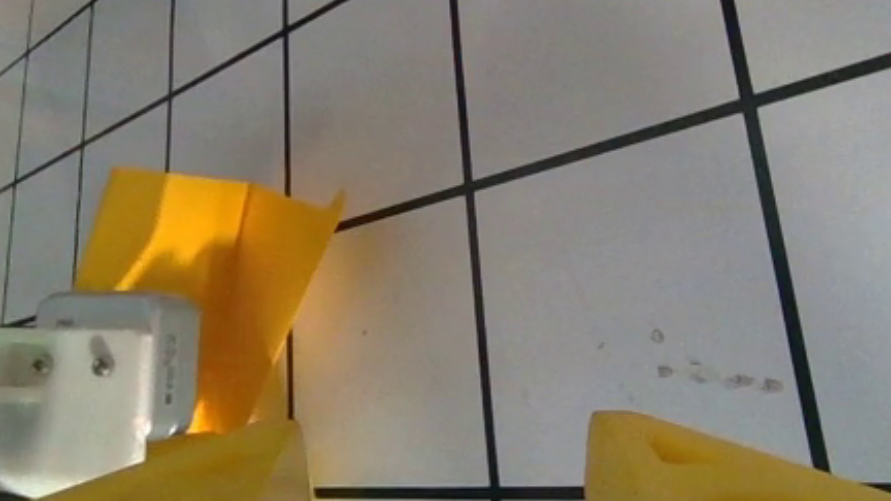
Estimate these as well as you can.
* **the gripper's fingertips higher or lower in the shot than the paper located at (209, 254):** lower
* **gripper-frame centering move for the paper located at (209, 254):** left 8.9 cm / down 10.7 cm
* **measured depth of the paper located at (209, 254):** 32.5 cm
